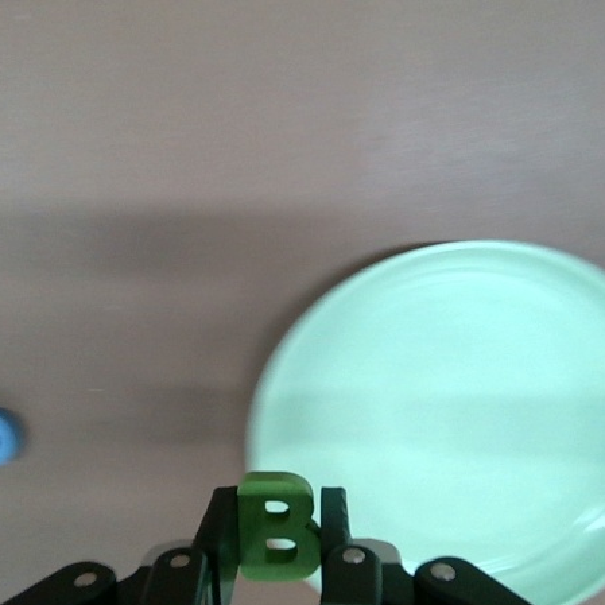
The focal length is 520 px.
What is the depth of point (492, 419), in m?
0.259
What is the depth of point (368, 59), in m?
0.225
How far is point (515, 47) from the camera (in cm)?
22.2
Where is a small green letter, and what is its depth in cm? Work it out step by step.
Pixel: (278, 531)
Opposite edges: (279, 472), (279, 580)
Size in the image = 580 - 472 = 108 px
True size ~ 3.0 cm
Distance from the camera = focal length * true size / size in the image = 520 * 3.0 / 108 = 14.4 cm
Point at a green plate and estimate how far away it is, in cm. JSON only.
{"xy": [491, 394], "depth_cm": 25.5}
